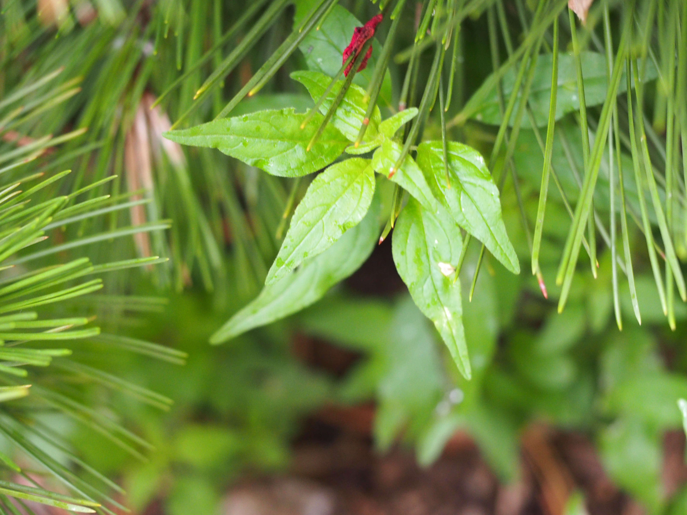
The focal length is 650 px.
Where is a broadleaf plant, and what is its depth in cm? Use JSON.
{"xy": [354, 198], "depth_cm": 21.1}
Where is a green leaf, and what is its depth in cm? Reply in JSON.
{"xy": [565, 87], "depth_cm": 24.3}
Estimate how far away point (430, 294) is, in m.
0.213
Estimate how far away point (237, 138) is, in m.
0.203
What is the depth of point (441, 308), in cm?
21.2
